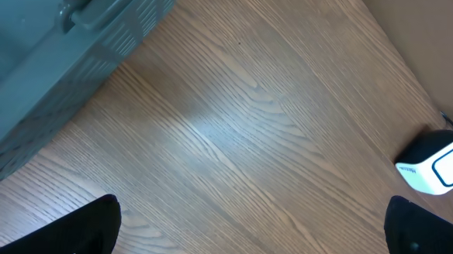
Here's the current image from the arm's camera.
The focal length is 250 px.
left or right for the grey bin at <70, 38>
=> left
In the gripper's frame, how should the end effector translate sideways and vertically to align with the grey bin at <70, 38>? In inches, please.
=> left by 3.1 inches / up by 2.2 inches
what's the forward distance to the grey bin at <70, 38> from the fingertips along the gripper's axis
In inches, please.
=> 1.8 inches
